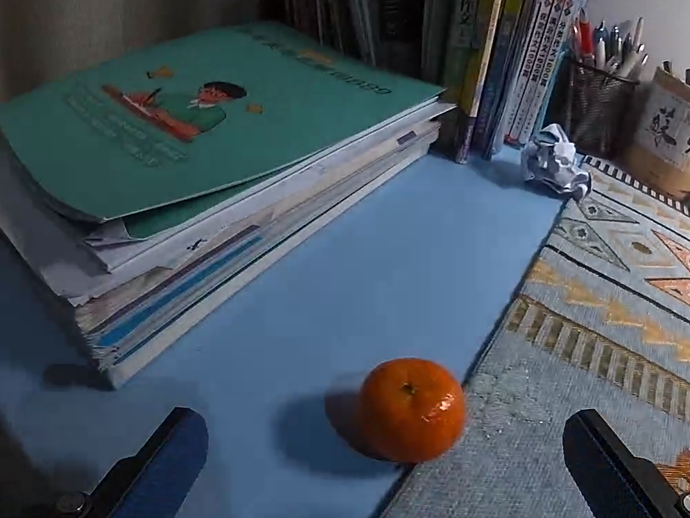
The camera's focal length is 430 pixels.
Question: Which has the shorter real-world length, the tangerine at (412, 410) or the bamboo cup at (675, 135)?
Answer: The tangerine

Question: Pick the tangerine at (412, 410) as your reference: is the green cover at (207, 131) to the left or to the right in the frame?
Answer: Left

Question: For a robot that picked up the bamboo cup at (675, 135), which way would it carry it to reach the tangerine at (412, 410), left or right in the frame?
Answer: Left

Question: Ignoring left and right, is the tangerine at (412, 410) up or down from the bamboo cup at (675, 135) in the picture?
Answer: Down

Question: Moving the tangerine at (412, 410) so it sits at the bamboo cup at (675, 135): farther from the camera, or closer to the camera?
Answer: Farther

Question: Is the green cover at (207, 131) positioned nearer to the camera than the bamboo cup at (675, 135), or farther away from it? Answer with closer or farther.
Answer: Closer

